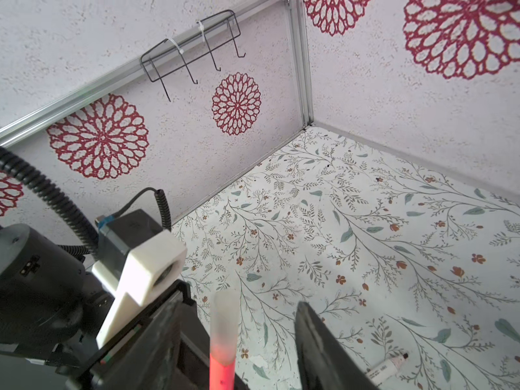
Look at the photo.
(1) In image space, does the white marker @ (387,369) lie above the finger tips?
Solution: No
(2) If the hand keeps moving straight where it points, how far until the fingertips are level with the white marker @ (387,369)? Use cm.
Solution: 9.7 cm
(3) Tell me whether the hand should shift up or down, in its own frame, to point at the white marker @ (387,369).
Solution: Down
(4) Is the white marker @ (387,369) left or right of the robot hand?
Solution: Right
